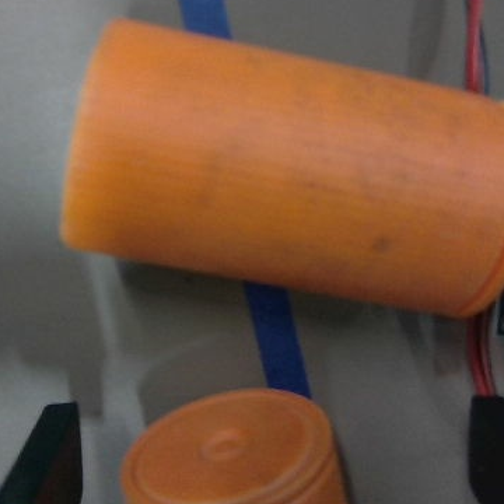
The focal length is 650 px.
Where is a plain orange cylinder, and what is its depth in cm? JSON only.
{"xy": [226, 158], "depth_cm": 11.0}
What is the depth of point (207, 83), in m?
0.113
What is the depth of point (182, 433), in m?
0.149
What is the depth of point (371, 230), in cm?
11.3
